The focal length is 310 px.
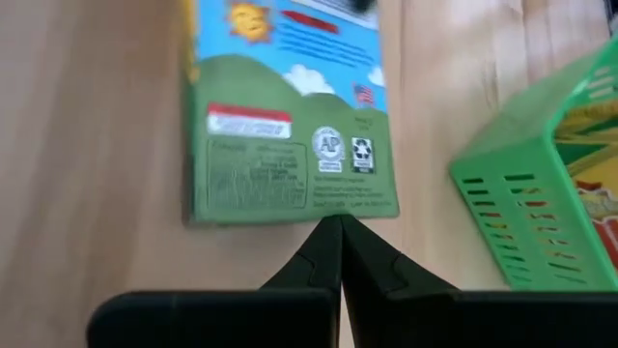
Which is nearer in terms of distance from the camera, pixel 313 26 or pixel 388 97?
pixel 313 26

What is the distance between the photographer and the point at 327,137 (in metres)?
0.100

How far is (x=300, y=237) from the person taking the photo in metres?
0.122

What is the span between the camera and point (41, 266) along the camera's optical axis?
8.3 centimetres

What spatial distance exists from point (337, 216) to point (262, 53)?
0.056 m

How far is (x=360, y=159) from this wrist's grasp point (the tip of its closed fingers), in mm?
26

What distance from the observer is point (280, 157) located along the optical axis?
0.299ft

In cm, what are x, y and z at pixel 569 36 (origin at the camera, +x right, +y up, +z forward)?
(24.8, 13.5, 29.8)

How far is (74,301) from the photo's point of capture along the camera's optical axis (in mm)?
85

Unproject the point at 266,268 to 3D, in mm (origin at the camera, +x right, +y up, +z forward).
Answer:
(-16, -33, 113)

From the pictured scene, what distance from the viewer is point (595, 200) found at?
13.0cm

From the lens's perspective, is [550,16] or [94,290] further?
[550,16]

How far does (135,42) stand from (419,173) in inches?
5.33

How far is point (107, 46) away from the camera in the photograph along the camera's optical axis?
0.327 feet

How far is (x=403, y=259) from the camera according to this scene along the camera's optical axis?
7.2cm

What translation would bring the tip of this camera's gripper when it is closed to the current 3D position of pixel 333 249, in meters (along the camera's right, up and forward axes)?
(-0.005, 0.001, -0.032)

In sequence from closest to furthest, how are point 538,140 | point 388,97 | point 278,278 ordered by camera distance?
point 278,278 < point 538,140 < point 388,97

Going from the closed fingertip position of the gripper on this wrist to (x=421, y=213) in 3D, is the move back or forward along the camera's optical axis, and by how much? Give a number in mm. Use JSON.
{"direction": "forward", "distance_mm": 47}

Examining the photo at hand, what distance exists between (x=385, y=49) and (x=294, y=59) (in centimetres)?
8.4

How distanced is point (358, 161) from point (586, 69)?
13.3 centimetres

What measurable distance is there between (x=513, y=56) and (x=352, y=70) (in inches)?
7.57

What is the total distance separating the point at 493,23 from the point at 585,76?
0.111m

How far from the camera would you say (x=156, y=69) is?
106 mm

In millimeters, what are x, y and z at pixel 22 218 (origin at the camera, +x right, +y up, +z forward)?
(-77, -11, 83)

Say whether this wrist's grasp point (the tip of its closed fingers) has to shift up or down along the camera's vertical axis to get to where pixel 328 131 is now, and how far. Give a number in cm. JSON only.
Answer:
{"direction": "up", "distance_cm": 3.3}

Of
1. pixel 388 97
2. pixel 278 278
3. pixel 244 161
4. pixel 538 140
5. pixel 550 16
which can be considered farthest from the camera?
pixel 550 16

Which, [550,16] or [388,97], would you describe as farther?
[550,16]
